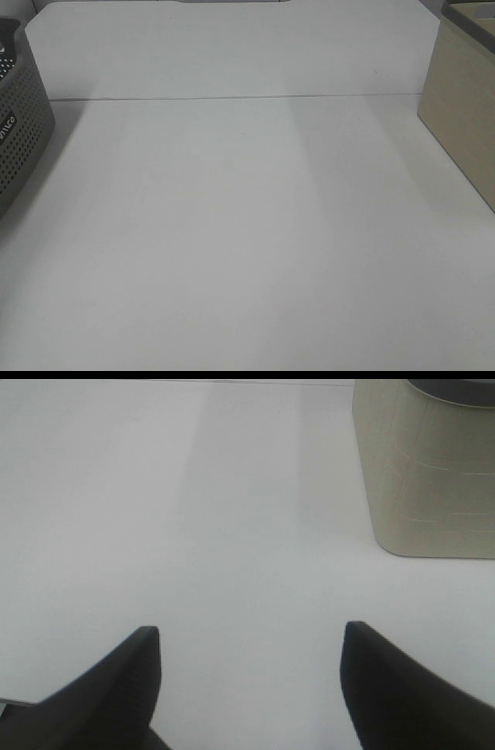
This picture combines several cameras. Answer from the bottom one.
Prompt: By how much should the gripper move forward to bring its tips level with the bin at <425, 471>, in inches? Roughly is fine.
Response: 9 in.

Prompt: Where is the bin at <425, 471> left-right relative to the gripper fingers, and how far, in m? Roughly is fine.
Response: Right by 0.15 m.

